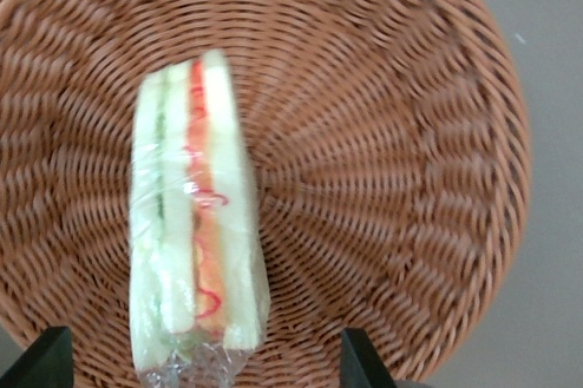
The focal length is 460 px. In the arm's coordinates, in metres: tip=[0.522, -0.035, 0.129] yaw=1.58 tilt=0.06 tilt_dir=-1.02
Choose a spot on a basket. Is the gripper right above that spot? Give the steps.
Basket: at (418, 148)
Spot straight below the gripper: (211, 330)
Gap right in the image ≈ 0.108 m
Gap up in the image ≈ 0.054 m
Image right, in the arm's axes = (cos(yaw), sin(yaw)) = (cos(1.58), sin(1.58)) = (-0.009, 1.000)
Image up, in the arm's axes = (-sin(yaw), cos(yaw)) = (-1.000, -0.009)
Move = gap right * image right + gap up * image up = 0.108 * (-0.009, 1.000) + 0.054 * (-1.000, -0.009) = (-0.055, 0.108) m
Goal = tip + move = (0.522, -0.035) + (-0.055, 0.108) = (0.467, 0.073) m
Distance to move = sqrt((-0.055)^2 + 0.108^2) = 0.121 m
Lined up (within 0.02 m)? 0.121 >= 0.02, so no
